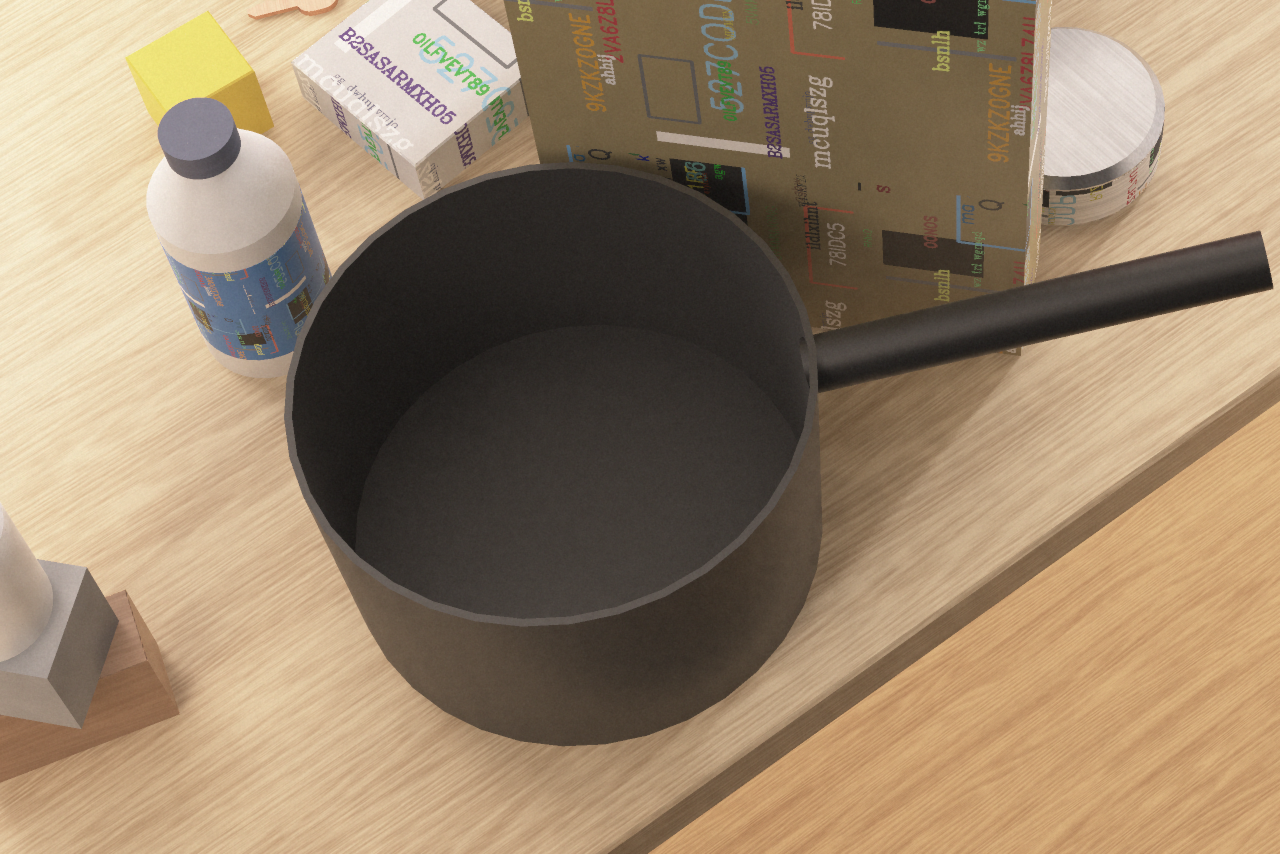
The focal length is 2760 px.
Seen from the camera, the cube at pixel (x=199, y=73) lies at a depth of one thousand two hundred five millimetres.
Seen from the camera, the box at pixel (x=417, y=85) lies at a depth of one thousand two hundred eight millimetres.
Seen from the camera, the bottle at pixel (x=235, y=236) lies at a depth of one thousand eighty-eight millimetres.
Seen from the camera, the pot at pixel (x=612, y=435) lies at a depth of one thousand one hundred thirty-nine millimetres.
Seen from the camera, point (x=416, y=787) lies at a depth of one thousand seventy-four millimetres.
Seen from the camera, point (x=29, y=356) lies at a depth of one thousand one hundred ninety-one millimetres.
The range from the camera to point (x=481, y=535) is one thousand one hundred twenty-two millimetres.
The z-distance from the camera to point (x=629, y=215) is one thousand ninety-two millimetres.
